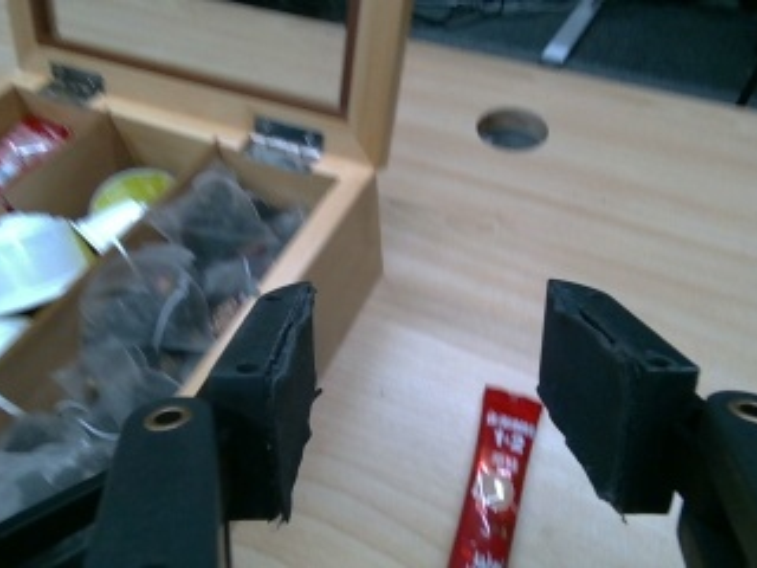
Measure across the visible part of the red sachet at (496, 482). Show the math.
Real size ≈ 2.1 cm
Endpoints: (471, 477), (522, 487)
Size in the image = √((522 − 471)² + (487 − 477)²) = 52 px
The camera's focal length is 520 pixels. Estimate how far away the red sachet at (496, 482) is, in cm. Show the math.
Distance = focal length × real size / size in the image = 520 × 2.1 / 52 = 21.0 cm
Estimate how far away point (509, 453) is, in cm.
21.7
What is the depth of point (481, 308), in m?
0.270
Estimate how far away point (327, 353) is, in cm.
24.8
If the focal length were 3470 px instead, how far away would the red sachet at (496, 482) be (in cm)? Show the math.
Distance = focal length × real size / size in the image = 3470 × 2.1 / 52 = 140.1 cm
